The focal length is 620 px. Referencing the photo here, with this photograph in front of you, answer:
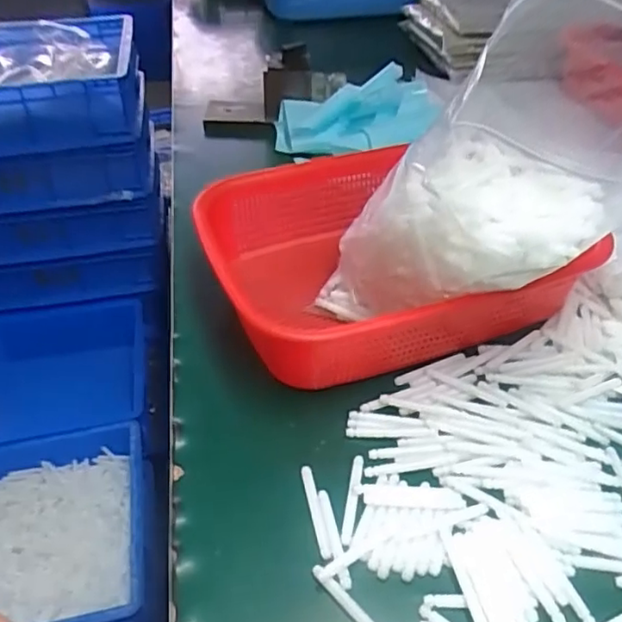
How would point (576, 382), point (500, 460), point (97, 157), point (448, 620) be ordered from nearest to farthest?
point (448, 620), point (500, 460), point (576, 382), point (97, 157)

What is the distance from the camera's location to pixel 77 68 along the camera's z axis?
101.0 centimetres

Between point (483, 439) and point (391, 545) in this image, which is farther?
point (483, 439)

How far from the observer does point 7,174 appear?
1004 millimetres

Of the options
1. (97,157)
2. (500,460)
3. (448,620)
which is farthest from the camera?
(97,157)

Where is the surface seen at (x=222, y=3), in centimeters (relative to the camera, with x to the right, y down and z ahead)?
(-16.4, -56.9, 115.2)

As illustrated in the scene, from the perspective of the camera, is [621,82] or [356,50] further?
[356,50]

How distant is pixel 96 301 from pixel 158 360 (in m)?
0.163

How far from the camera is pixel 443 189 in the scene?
15.01 inches

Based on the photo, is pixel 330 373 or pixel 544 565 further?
pixel 330 373

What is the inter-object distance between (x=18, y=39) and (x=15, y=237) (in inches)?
13.81

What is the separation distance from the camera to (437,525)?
13.94 inches

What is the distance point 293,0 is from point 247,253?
643 millimetres

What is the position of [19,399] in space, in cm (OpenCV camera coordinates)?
(-53.3, 16.1, 113.7)

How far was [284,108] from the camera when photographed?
0.697 meters

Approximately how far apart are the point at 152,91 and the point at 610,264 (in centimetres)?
224.8

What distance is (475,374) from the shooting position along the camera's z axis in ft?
1.450

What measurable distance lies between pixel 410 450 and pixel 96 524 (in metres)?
0.653

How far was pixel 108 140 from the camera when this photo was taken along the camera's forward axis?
3.313ft

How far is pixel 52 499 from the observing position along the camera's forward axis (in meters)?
0.932

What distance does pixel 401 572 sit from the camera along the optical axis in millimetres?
340

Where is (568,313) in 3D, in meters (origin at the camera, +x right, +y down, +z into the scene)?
(0.200, 0.002, 0.483)

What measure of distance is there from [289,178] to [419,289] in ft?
0.577
